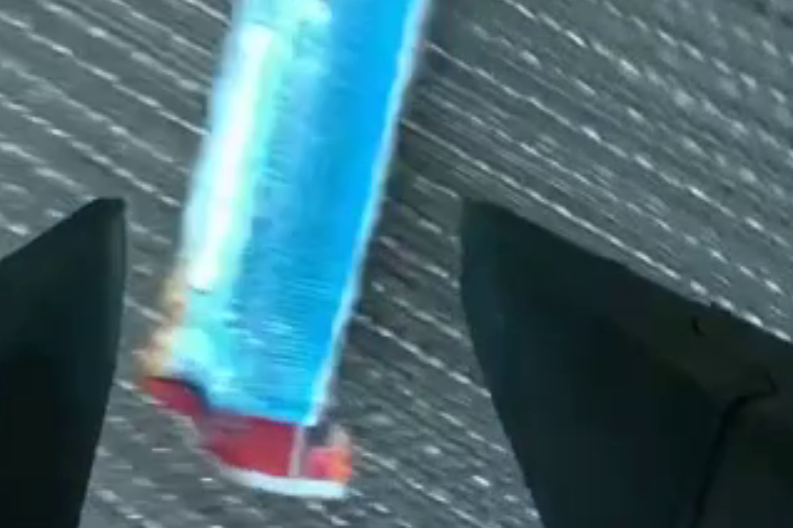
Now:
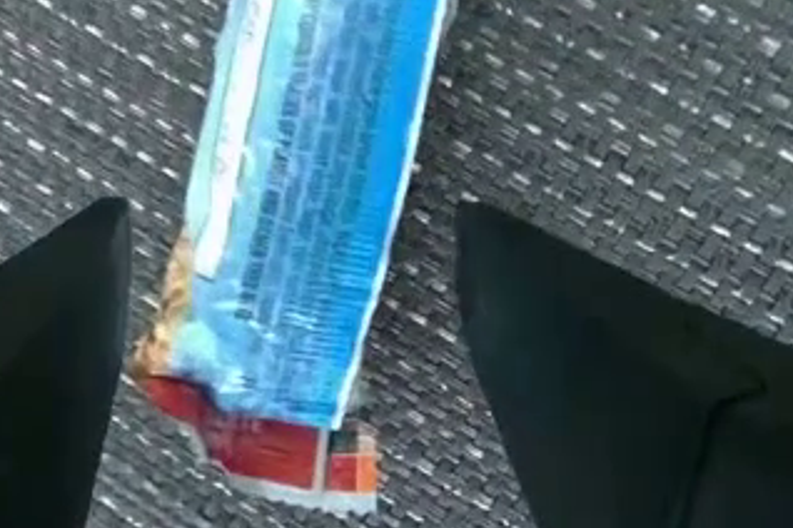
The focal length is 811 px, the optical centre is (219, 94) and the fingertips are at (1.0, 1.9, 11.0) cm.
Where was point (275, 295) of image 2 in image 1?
[261, 306]
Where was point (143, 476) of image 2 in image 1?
[138, 472]
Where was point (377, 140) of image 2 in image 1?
[351, 174]
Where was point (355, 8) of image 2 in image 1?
[331, 61]
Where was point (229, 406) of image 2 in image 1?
[221, 404]
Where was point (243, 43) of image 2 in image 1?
[235, 89]
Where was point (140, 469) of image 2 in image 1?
[136, 465]
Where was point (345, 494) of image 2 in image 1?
[318, 482]
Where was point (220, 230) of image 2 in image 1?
[214, 251]
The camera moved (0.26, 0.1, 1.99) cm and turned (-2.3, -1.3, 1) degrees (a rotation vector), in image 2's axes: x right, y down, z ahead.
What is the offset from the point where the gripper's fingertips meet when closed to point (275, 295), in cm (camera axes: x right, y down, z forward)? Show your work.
Match in image 1: (261, 306)
Lens distortion: small
With the camera's turn undone = (261, 306) rotated by (2.3, 1.3, -1) degrees = (282, 271)
Disparity in y = 271 − 295 = -24 px
Pixels from centre = 271 − 94 = 177 px
Depth = (focal length × move down − pixels from centre × move ahead) ÷ disparity = (811 × 0.1 − 177 × 1.99) ÷ (-24) = (81.1 − 352.23) ÷ (-24) = -271.13 ÷ (-24) = 11.3 cm
Right of the camera = (x − centre x) × depth ÷ focal length = (275 − 219) × 11.3 ÷ 811 = 0.8 cm
Down from the camera = (y − centre y) × depth ÷ focal length = (295 − 94) × 11.3 ÷ 811 = 2.8 cm
Offset = (right, down, depth) − fingertips = (0.8, 2.8, 11.3) − (1.0, 1.9, 11.0) = (-0.2, 0.9, 0.3) cm
Between the fingers? yes
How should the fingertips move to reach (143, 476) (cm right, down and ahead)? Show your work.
Match in image 1: (138, 472)
Lens distortion: small
With the camera's turn undone = (138, 472) rotated by (2.3, 1.3, -1) degrees = (164, 434)
Disparity in y = 434 − 476 = -42 px
Pixels from centre = 434 − 94 = 340 px
Depth = (focal length × move down − pixels from centre × move ahead) ÷ disparity = (811 × 0.1 − 340 × 1.99) ÷ (-42) = (81.1 − 676.6) ÷ (-42) = -595.5 ÷ (-42) = 14.2 cm
Right of the camera = (x − centre x) × depth ÷ focal length = (143 − 219) × 14.2 ÷ 811 = -1.3 cm
Down from the camera = (y − centre y) × depth ÷ focal length = (476 − 94) × 14.2 ÷ 811 = 6.7 cm
Offset = (right, down, depth) − fingertips = (-1.3, 6.7, 14.2) − (1.0, 1.9, 11.0) = (-2.3, 4.8, 3.2) cm
Between the fingers? no
